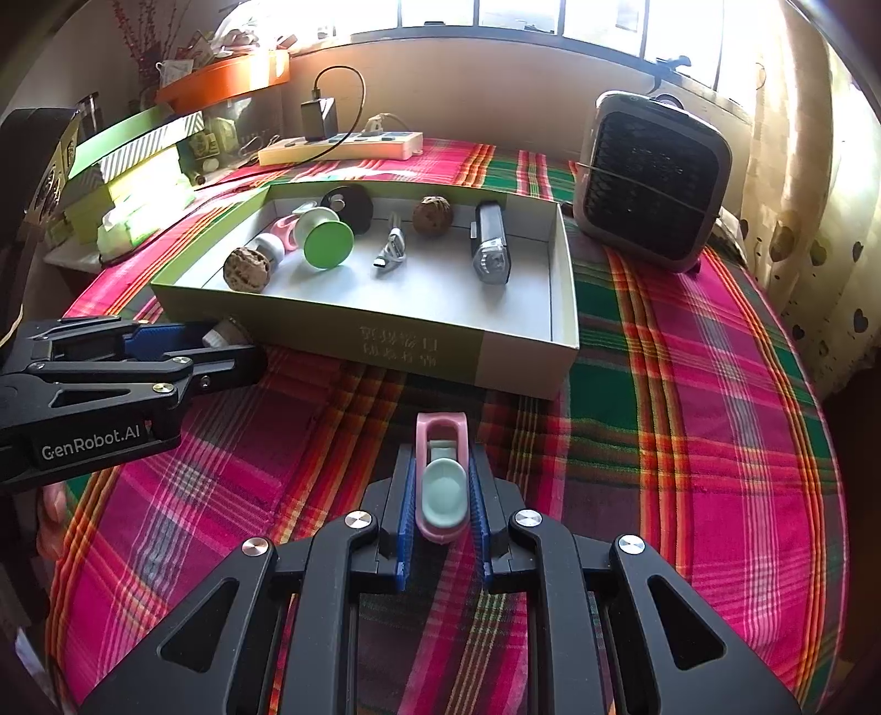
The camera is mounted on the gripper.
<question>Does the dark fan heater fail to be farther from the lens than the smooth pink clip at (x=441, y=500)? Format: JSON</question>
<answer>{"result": "no"}</answer>
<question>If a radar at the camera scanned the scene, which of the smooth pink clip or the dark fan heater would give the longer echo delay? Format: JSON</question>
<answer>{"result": "the dark fan heater"}</answer>
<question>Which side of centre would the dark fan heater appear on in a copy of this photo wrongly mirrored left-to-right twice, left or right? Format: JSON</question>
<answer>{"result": "right"}</answer>
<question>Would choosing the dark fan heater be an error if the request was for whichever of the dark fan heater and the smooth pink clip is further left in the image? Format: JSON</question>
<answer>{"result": "yes"}</answer>
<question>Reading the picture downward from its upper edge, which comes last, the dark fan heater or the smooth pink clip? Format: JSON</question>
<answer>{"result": "the smooth pink clip"}</answer>
